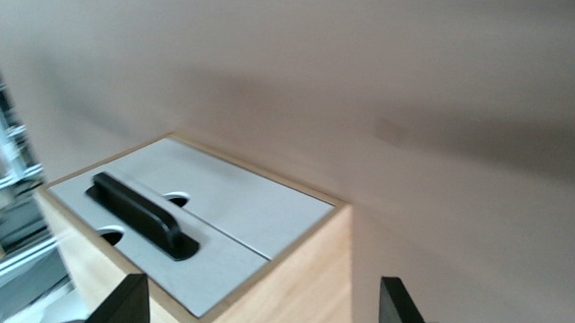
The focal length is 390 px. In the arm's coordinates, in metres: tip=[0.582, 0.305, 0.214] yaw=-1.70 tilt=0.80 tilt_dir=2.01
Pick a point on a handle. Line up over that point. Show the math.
Handle: pixel (141, 213)
Going straight down, the gripper lands at: (456, 114)
Error right in the image: about -0.236 m
Error up in the image: about -0.123 m
Image right, in the arm's axes = (cos(yaw), sin(yaw)) = (cos(-1.70), sin(-1.70)) = (-0.129, -0.992)
Image up, in the arm's axes = (-sin(yaw), cos(yaw)) = (0.992, -0.129)
Move = error right * image right + error up * image up = -0.236 * (-0.129, -0.992) + (-0.123) * (0.992, -0.129) = (-0.092, 0.250) m
New position = tip + move = (0.582, 0.305) + (-0.092, 0.250) = (0.490, 0.555) m
Distance to move = sqrt((-0.092)^2 + 0.250^2) = 0.266 m
Lined up before moving (within 0.02 m)? 0.266 >= 0.02, so no
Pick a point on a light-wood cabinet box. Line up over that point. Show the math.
Light-wood cabinet box: pixel (254, 310)
Going straight down, the gripper lands at: (456, 114)
Error right in the image: about -0.088 m
Error up in the image: about -0.157 m
Image right, in the arm's axes = (cos(yaw), sin(yaw)) = (cos(-1.70), sin(-1.70)) = (-0.129, -0.992)
Image up, in the arm's axes = (-sin(yaw), cos(yaw)) = (0.992, -0.129)
Move = error right * image right + error up * image up = -0.088 * (-0.129, -0.992) + (-0.157) * (0.992, -0.129) = (-0.144, 0.108) m
New position = tip + move = (0.582, 0.305) + (-0.144, 0.108) = (0.438, 0.413) m
Distance to move = sqrt((-0.144)^2 + 0.108^2) = 0.180 m
Lined up before moving (within 0.02 m)? 0.180 >= 0.02, so no
